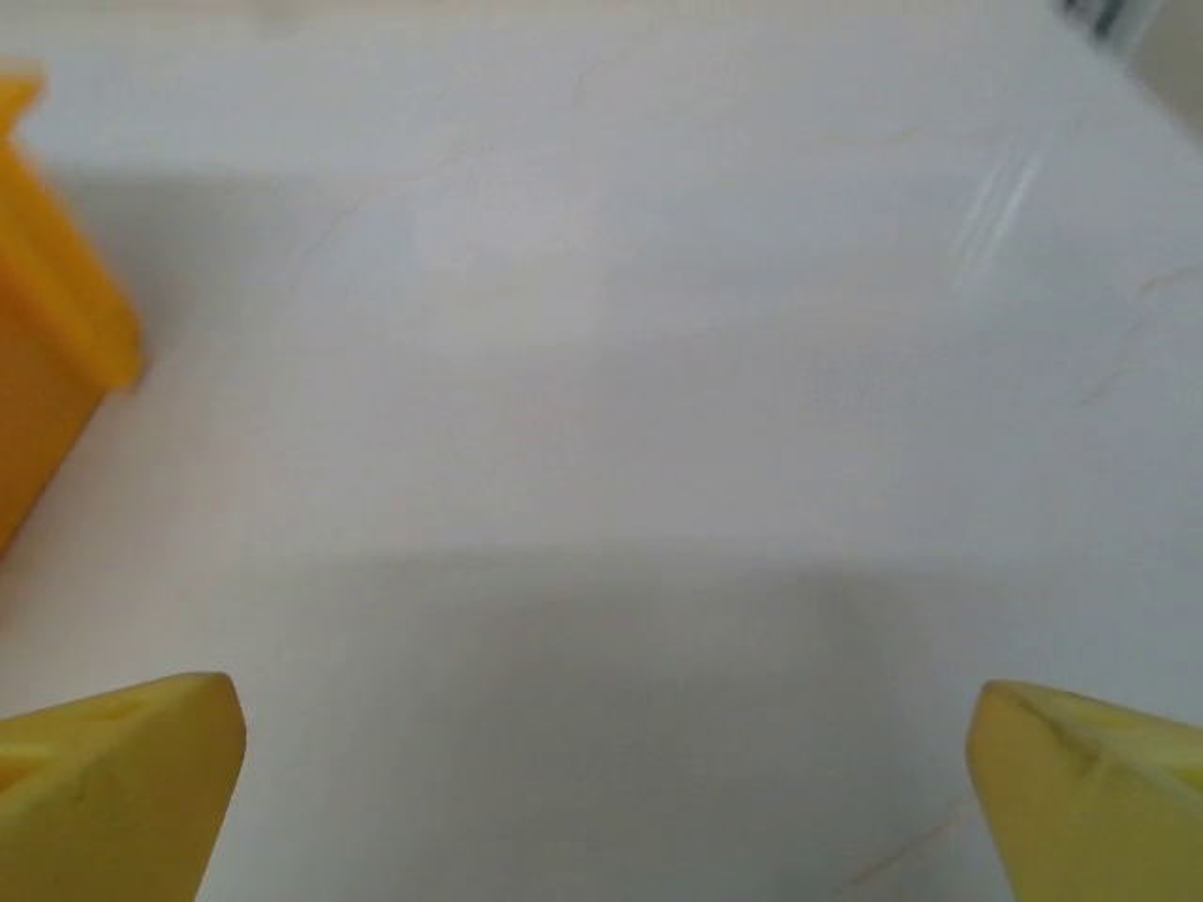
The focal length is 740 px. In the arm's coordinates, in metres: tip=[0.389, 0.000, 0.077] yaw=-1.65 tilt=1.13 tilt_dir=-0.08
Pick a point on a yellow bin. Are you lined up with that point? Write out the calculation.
Yellow bin: at (68, 327)
Spot straight below the gripper: (606, 823)
Error right in the picture ≈ -0.138 m
Error up in the picture ≈ 0.108 m
Picture right, in the arm's axes = (cos(yaw), sin(yaw)) = (cos(-1.65), sin(-1.65)) = (-0.079, -0.997)
Picture up, in the arm's axes = (-sin(yaw), cos(yaw)) = (0.997, -0.079)
Move = error right * picture right + error up * picture up = -0.138 * (-0.079, -0.997) + 0.108 * (0.997, -0.079) = (0.119, 0.129) m
Target = tip + move = (0.389, 0.000) + (0.119, 0.129) = (0.508, 0.129) m
Length of the move = sqrt(0.119^2 + 0.129^2) = 0.176 m
Lined up (within 0.02 m)? 0.176 >= 0.02, so no
